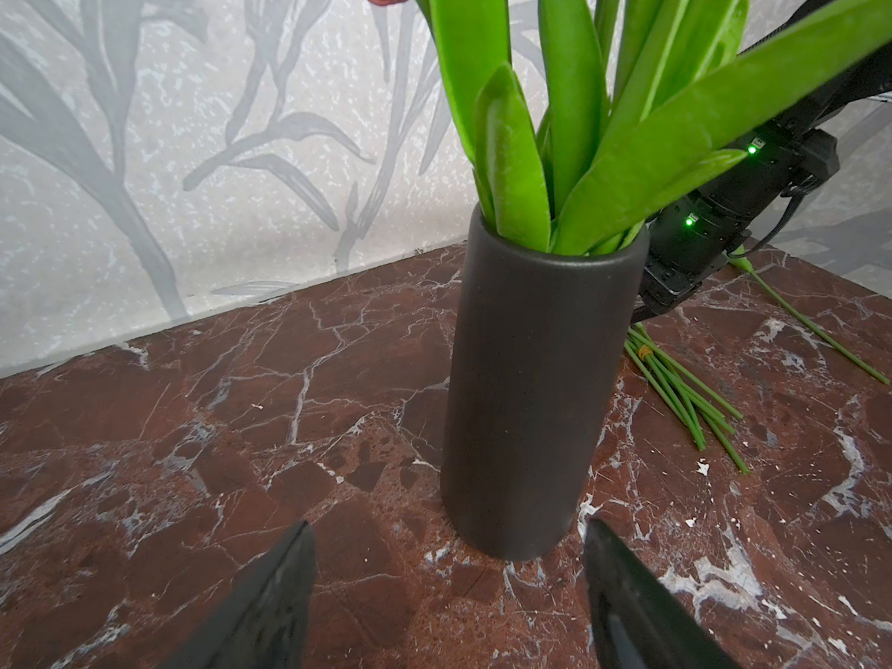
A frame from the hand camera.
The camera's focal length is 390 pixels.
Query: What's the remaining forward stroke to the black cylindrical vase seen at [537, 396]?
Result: Approx. 79 millimeters.
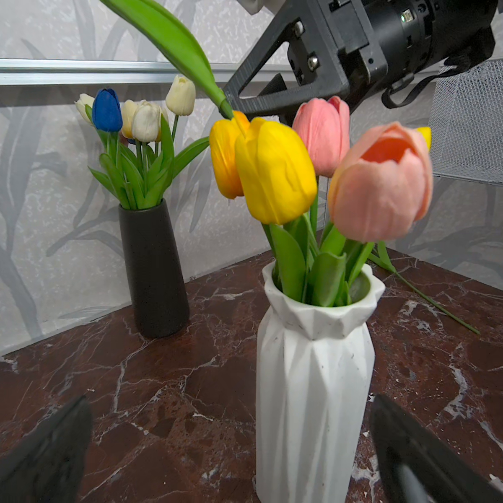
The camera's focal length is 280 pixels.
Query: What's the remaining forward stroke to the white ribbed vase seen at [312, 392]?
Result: Approx. 53 millimeters.
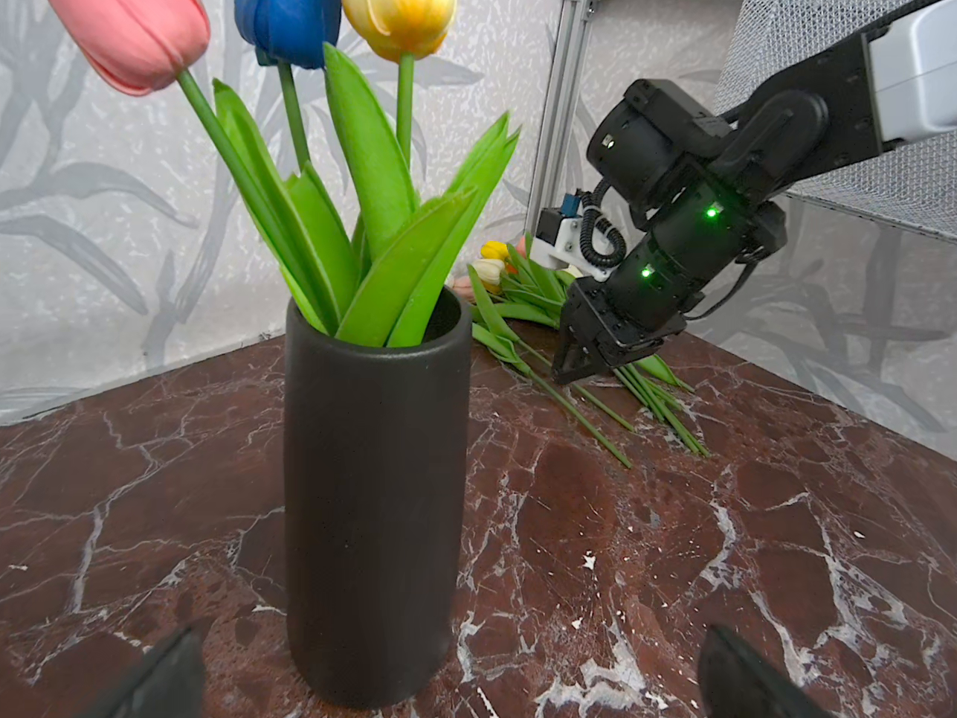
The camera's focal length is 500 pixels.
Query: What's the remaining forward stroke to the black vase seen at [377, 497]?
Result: Approx. 97 millimeters.
